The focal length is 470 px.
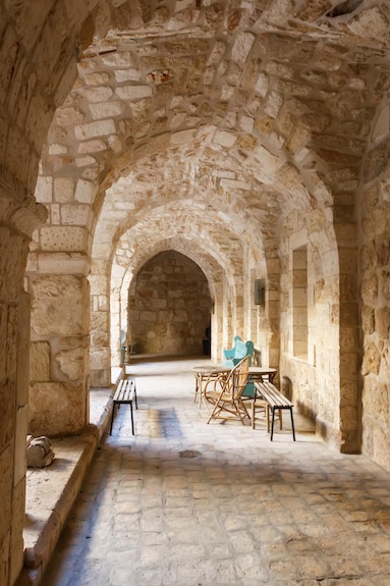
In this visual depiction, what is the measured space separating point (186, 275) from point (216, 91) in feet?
34.0

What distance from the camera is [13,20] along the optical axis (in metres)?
1.20

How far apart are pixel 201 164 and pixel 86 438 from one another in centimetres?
333

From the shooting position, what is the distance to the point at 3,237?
4.95ft

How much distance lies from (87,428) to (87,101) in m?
2.55

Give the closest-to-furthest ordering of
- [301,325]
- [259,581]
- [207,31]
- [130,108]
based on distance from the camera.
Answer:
[259,581] < [207,31] < [130,108] < [301,325]

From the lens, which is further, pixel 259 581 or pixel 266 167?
pixel 266 167

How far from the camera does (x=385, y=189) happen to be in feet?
11.8

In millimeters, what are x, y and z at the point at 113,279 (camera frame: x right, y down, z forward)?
(-1586, -259, 9210)

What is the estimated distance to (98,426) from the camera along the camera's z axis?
419cm

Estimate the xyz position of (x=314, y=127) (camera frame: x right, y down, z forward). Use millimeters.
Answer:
(951, -1316, 3732)

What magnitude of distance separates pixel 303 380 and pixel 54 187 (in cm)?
357

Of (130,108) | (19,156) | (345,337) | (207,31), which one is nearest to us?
(19,156)

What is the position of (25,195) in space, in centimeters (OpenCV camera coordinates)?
(-56, -33, 157)

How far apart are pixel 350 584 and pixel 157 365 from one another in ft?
30.1

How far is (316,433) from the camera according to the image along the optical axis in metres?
4.75

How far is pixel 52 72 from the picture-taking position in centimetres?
158

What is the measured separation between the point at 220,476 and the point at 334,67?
305cm

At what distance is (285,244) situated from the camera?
20.7 feet

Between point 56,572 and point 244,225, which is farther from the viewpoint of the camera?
point 244,225

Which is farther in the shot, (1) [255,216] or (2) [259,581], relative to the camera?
(1) [255,216]

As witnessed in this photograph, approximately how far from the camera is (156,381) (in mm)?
8633

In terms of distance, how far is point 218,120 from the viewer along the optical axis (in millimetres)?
4147
